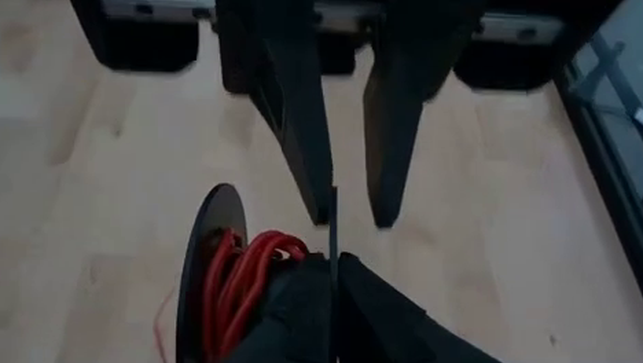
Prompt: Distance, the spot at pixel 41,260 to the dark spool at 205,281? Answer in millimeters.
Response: 326 millimetres

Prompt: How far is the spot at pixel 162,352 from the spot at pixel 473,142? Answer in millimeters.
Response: 360 millimetres

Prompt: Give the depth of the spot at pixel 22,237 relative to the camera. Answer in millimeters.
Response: 360 millimetres

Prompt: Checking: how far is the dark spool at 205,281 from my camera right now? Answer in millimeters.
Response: 101 millimetres

